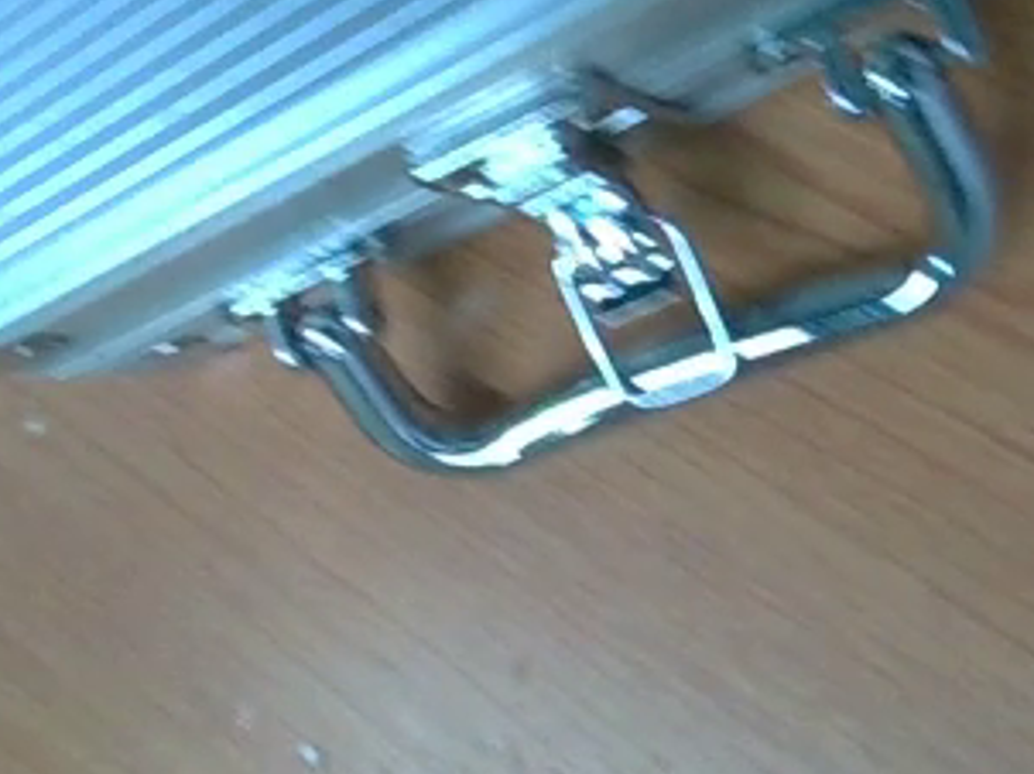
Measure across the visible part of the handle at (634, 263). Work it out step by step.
True span ≈ 3.6 cm
Endpoints: (602, 174), (685, 399)
Apparent span = √((685 − 602)² + (399 − 174)²) = 240 px
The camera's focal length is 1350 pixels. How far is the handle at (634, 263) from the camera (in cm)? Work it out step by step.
Depth = focal length × true span ÷ apparent span = 1350 × 3.6 ÷ 240 = 20.2 cm
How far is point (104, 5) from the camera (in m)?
0.195
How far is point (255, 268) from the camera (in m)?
0.208
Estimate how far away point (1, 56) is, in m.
0.204
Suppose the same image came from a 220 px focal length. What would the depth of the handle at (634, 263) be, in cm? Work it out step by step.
Depth = focal length × true span ÷ apparent span = 220 × 3.6 ÷ 240 = 3.3 cm
